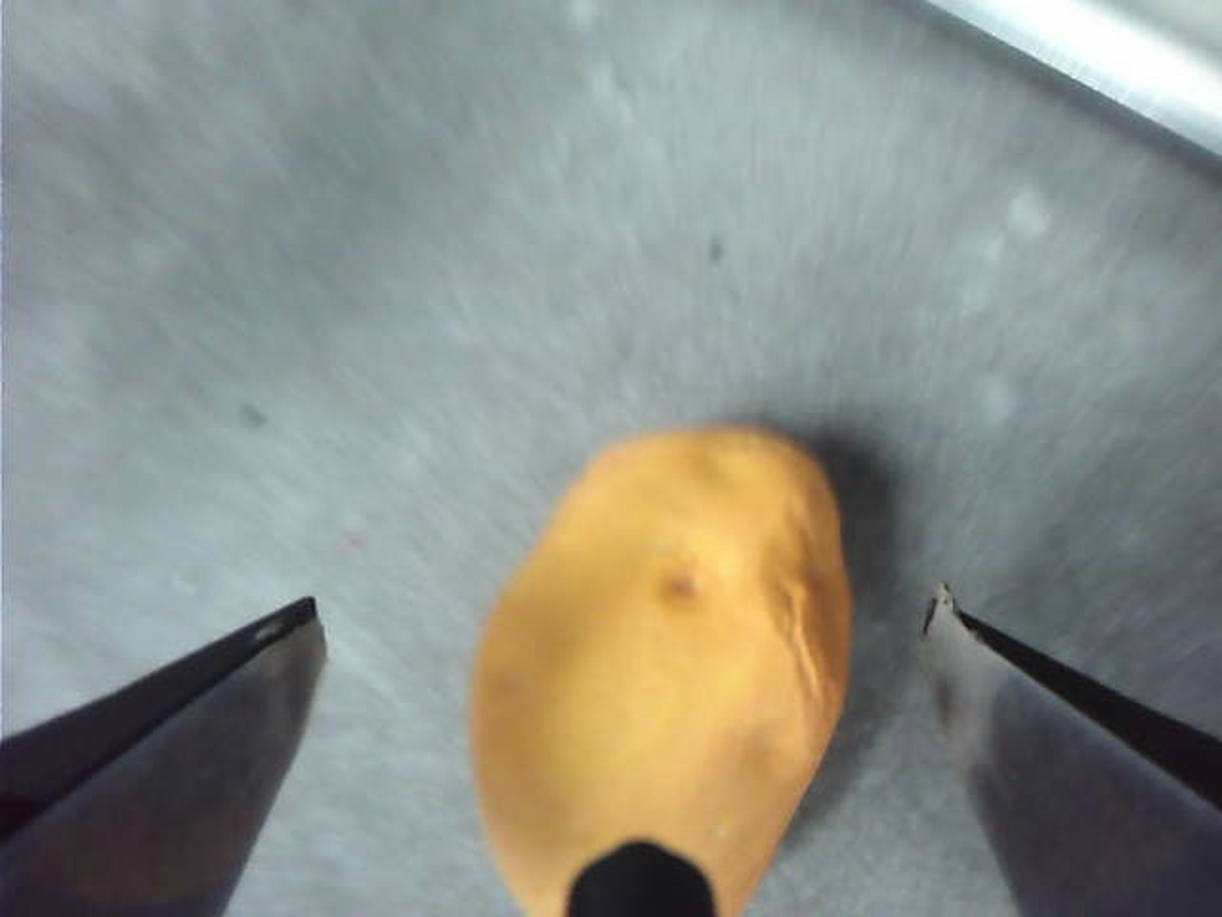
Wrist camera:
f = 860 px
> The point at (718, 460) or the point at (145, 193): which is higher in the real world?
the point at (718, 460)
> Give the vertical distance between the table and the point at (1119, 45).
about 28 mm
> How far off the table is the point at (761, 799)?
about 49 mm
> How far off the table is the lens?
about 188 mm
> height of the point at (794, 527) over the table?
about 47 mm
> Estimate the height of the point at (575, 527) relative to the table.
about 46 mm
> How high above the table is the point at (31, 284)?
about 0 mm
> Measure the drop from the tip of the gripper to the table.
about 54 mm
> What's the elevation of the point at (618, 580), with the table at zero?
about 53 mm
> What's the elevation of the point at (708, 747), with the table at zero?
about 55 mm
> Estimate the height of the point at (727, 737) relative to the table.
about 54 mm
